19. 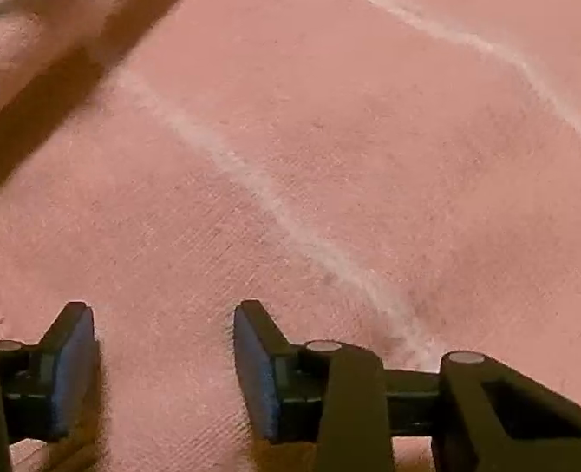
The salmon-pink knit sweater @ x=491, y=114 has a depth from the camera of nineteen centimetres.
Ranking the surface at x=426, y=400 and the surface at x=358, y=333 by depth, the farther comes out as the surface at x=358, y=333.
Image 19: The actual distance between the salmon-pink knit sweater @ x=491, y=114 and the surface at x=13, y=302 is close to fifteen centimetres.
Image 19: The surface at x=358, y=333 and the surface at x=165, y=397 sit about five centimetres from each other.
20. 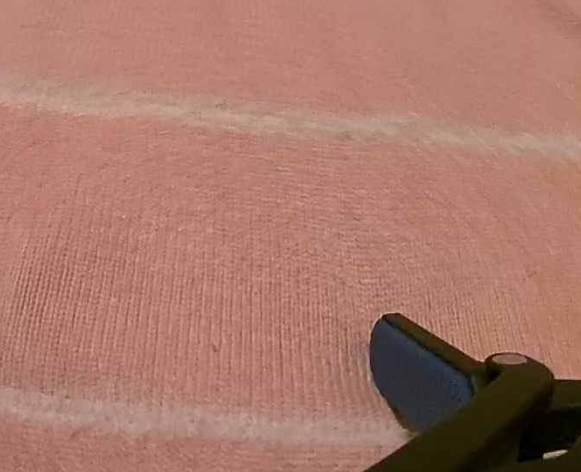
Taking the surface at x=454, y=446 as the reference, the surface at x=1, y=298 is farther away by six centimetres.
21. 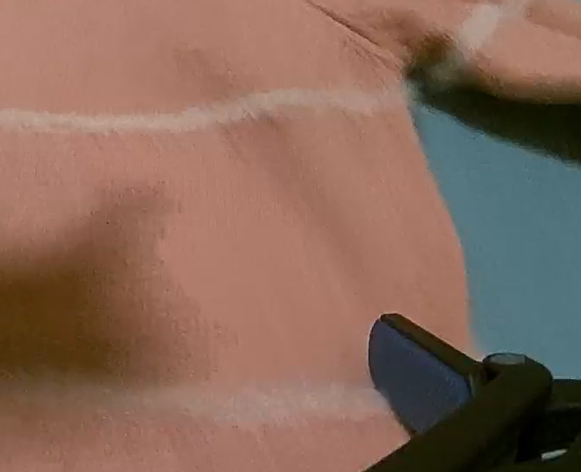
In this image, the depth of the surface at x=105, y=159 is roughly seventeen centimetres.
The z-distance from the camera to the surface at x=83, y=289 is fifteen centimetres.
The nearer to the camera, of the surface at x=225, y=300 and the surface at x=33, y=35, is the surface at x=225, y=300.
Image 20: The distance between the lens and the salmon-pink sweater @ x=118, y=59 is eighteen centimetres.
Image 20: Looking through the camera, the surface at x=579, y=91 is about twenty centimetres away.
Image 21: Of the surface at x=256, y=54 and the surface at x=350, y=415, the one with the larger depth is the surface at x=256, y=54.
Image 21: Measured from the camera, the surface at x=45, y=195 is sixteen centimetres away.
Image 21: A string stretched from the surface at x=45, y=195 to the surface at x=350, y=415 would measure ten centimetres.
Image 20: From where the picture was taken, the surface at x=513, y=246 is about sixteen centimetres away.
